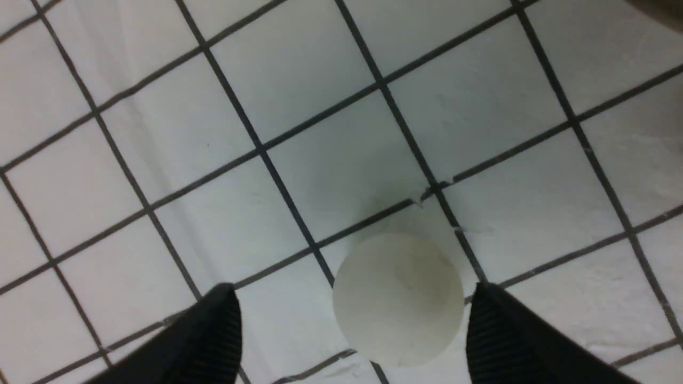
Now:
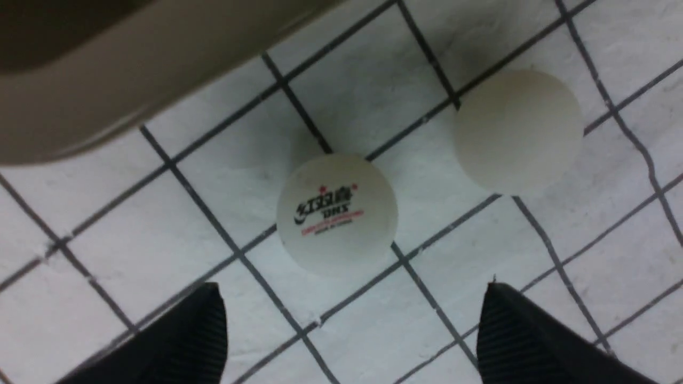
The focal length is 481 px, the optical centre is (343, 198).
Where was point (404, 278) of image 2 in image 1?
out of view
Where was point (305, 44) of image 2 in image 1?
out of view
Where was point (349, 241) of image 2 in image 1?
out of view
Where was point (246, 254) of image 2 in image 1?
[633, 235]
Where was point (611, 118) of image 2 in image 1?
out of view
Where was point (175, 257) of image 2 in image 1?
[551, 224]
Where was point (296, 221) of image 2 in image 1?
out of view
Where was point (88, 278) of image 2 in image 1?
[455, 230]
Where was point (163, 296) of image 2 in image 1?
[526, 265]
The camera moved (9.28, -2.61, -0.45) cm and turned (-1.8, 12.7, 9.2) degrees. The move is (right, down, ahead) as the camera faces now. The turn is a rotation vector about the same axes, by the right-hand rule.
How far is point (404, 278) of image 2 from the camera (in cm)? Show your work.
Same point in image 1: out of view, so can't triangulate
Estimated depth ≈ 18.6 cm
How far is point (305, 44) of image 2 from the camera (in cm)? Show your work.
Same point in image 1: out of view, so can't triangulate
Estimated depth ≈ 16.6 cm
